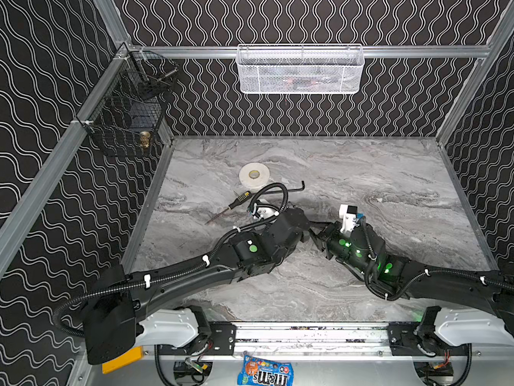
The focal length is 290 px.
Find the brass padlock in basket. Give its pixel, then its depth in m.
(144, 134), 0.826 m
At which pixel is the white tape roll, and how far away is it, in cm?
(252, 175), 109.2 cm
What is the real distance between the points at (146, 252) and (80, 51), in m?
0.601
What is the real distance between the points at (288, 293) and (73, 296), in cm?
55.3
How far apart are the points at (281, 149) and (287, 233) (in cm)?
66.5
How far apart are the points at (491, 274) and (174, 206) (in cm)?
92.1
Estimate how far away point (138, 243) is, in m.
0.952
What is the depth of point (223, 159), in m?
1.151
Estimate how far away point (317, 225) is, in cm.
75.5
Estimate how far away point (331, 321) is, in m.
0.792
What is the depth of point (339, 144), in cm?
120.3
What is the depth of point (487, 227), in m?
0.983
